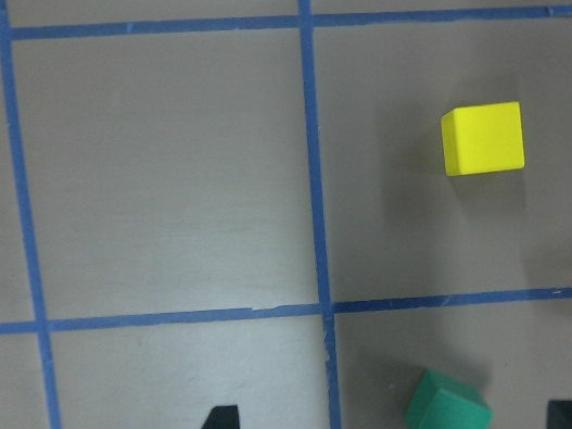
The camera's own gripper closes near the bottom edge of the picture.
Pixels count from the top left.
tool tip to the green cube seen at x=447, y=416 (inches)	10.2
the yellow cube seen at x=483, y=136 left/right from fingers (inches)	3.4 to the right
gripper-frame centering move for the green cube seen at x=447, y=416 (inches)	2.5 to the right, 4.4 down
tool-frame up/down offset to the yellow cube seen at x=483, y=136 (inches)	4.1 up
